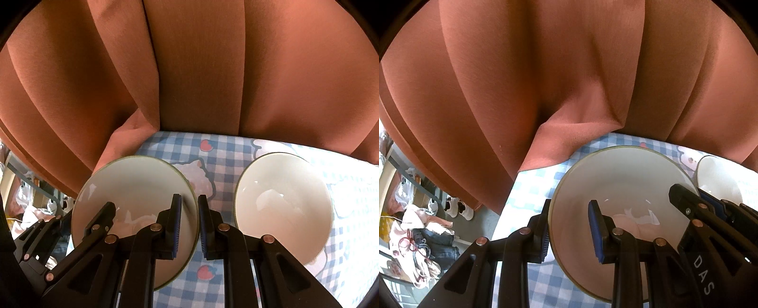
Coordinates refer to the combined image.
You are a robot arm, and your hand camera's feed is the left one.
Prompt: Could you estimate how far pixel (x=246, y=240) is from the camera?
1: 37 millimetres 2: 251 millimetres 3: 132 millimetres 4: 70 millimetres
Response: 4

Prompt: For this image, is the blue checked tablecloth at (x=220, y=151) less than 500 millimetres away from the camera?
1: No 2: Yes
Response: 2

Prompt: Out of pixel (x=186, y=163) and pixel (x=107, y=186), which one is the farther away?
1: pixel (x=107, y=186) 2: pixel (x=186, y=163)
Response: 2

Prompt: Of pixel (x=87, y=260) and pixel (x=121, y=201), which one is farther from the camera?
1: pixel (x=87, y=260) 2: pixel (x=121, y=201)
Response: 2

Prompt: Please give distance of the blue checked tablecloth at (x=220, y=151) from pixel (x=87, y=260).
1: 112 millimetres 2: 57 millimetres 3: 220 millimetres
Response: 3

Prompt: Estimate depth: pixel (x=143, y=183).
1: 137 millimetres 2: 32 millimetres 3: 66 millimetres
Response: 1

